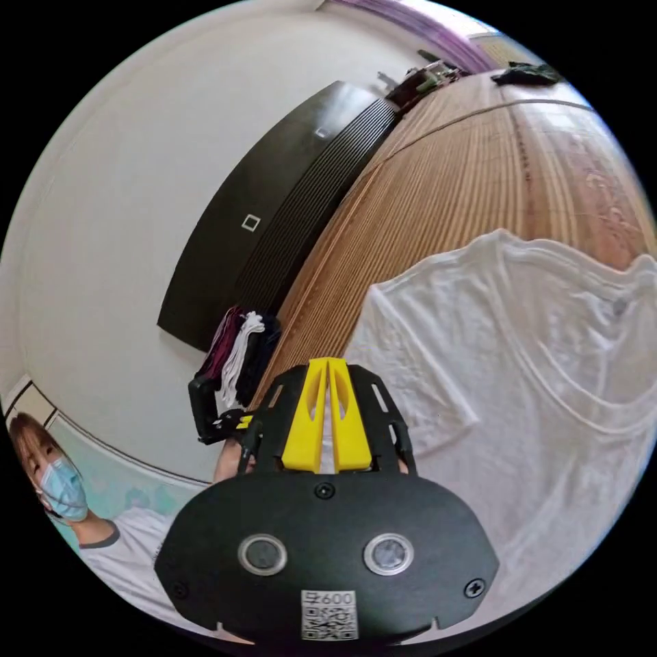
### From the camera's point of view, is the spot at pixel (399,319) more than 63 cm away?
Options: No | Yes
No

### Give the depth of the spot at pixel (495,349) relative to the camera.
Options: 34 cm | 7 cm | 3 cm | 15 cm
15 cm

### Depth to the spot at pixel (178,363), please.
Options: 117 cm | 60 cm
117 cm

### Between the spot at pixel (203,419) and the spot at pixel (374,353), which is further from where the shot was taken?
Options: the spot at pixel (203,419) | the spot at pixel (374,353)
the spot at pixel (203,419)

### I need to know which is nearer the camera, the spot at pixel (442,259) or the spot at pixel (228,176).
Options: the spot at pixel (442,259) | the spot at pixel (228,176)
the spot at pixel (442,259)

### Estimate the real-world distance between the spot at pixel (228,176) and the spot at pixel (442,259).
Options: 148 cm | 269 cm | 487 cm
148 cm

